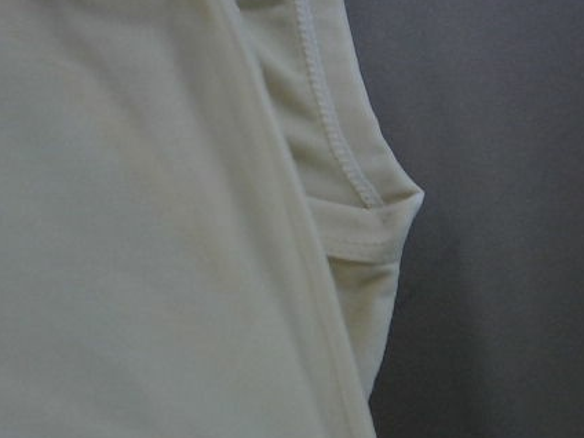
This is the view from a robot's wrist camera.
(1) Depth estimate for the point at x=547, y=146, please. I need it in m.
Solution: Approx. 0.201 m
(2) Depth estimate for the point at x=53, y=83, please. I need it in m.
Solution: Approx. 0.190 m
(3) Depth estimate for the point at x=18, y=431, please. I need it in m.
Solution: Approx. 0.178 m
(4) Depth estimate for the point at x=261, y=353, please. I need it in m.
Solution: Approx. 0.177 m
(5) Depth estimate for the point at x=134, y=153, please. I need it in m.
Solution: Approx. 0.189 m
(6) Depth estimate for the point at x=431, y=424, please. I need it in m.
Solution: Approx. 0.190 m
